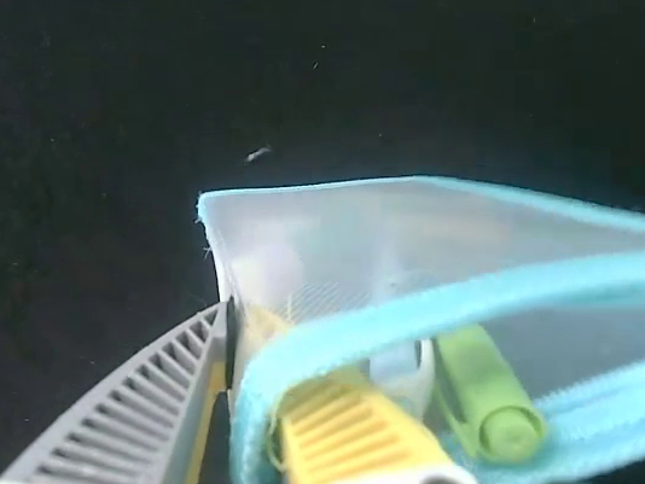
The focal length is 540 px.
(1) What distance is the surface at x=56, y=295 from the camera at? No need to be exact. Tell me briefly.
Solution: About 34 cm from the camera.
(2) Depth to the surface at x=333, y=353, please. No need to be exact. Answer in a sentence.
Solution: That's 10 cm.
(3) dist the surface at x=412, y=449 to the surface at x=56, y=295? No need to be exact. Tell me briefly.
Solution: Around 32 cm, point to point.
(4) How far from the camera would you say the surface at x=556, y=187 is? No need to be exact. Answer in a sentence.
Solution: That's 35 cm.
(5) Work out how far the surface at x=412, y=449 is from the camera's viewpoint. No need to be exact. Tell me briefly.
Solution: Somewhere near 9 cm.
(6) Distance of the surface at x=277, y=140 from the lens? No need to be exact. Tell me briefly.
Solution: Roughly 38 cm from the viewpoint.
